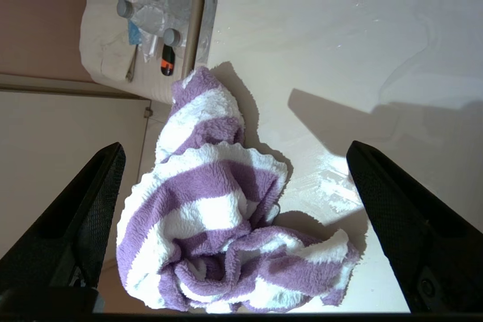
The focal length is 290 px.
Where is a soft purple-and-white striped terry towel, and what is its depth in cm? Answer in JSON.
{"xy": [206, 256], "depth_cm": 23.3}
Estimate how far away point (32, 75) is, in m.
1.038
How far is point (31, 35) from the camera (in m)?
0.990
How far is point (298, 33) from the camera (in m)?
0.216
